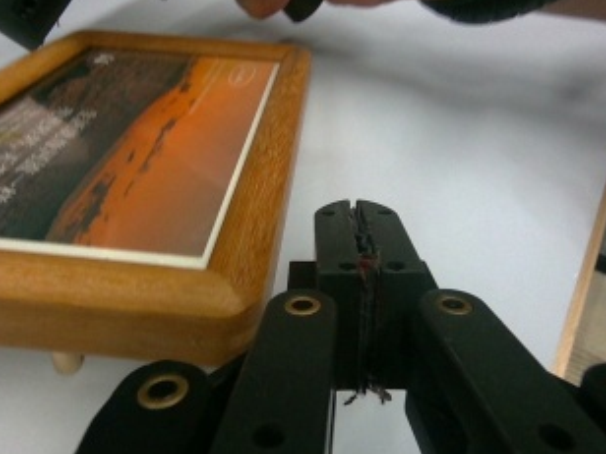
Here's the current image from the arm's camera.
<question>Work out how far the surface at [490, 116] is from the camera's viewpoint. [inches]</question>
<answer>8.5</answer>
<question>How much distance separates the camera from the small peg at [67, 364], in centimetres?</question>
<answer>13.2</answer>
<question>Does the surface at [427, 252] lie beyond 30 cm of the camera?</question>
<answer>no</answer>
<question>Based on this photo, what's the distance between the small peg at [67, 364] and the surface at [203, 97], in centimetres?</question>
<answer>10.8</answer>
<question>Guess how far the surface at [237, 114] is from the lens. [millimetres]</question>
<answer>163</answer>
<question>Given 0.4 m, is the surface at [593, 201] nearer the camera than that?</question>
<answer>yes</answer>
